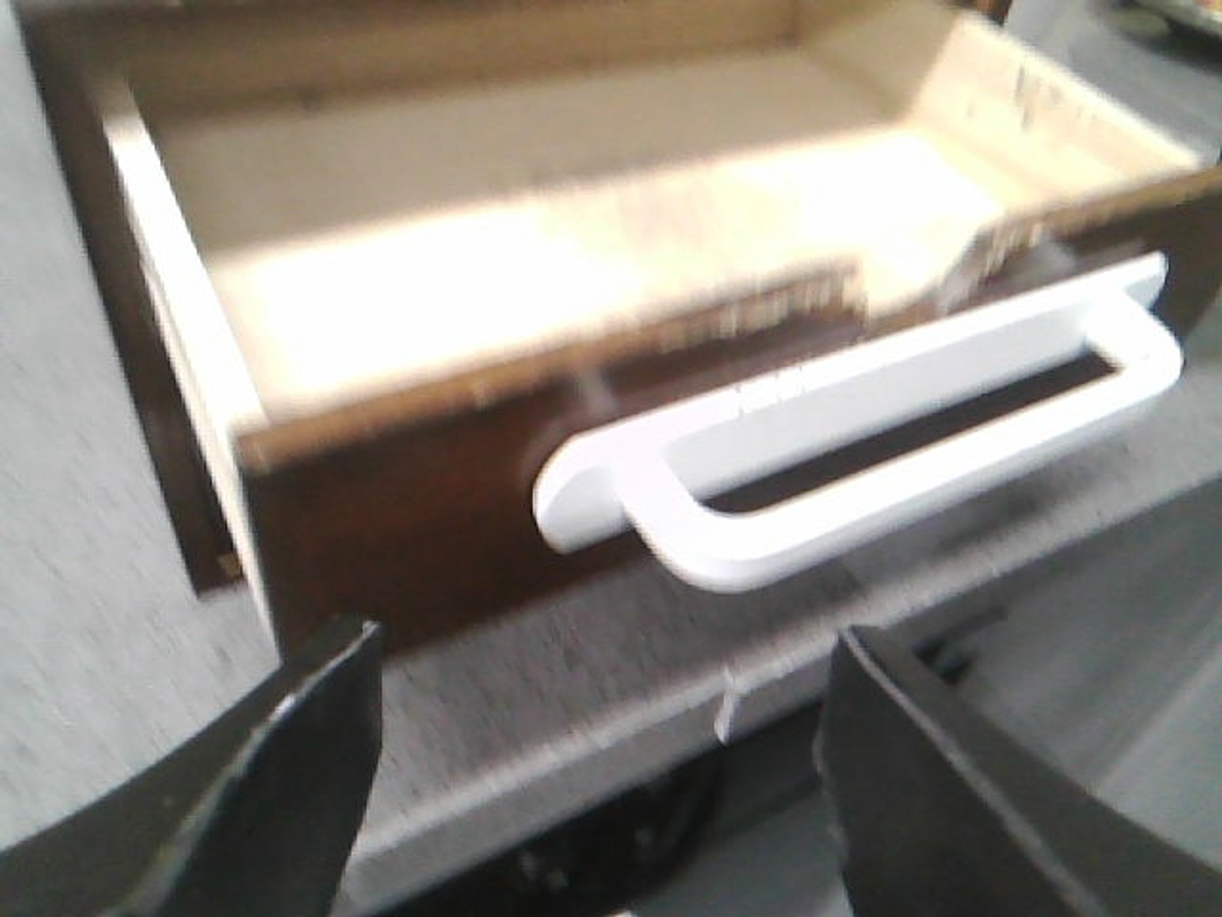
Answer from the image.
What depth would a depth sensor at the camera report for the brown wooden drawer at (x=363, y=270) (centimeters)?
approx. 31.0 cm
